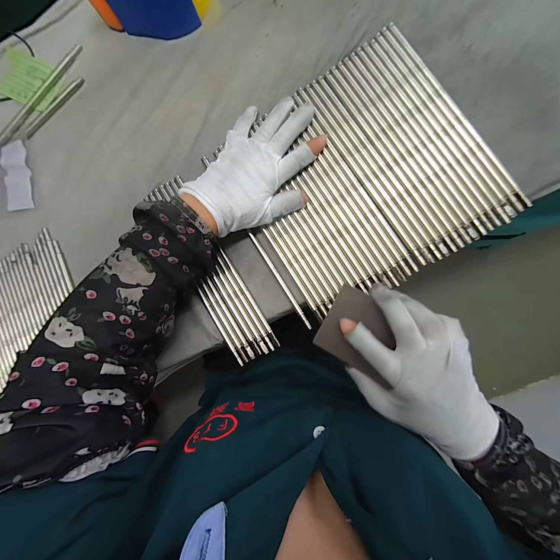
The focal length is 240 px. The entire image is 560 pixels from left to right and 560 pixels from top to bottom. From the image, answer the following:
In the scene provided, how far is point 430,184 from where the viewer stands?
9.62 inches

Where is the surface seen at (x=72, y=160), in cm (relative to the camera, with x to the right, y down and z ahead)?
(-27.7, -15.9, 31.8)

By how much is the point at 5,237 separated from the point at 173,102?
29.9 centimetres

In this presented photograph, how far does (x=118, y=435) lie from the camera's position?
17.9cm

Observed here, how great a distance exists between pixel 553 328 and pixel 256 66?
157.7 cm

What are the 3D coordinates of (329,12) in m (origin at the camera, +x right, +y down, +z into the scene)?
(0.055, -0.300, 0.267)

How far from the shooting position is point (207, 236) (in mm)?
230

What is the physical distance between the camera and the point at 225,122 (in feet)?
0.940

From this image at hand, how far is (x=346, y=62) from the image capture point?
0.263 m

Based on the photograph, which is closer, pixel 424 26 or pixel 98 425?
pixel 98 425

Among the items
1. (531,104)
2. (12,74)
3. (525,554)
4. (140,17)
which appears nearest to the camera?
(525,554)

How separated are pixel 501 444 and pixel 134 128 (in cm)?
51.3

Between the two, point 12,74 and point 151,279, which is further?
point 12,74

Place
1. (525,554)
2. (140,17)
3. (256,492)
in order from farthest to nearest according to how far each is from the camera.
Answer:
(140,17), (525,554), (256,492)

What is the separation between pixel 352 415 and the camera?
21.3 centimetres

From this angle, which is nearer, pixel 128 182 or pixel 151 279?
pixel 151 279

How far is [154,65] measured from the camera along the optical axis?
30.9cm

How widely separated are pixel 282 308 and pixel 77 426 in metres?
0.189

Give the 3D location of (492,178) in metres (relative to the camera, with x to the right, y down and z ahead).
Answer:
(0.210, -0.100, 0.236)

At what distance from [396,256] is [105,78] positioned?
442 mm

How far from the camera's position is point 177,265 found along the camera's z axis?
0.218m

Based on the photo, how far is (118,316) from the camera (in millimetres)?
187

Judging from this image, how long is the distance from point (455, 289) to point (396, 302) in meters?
1.406
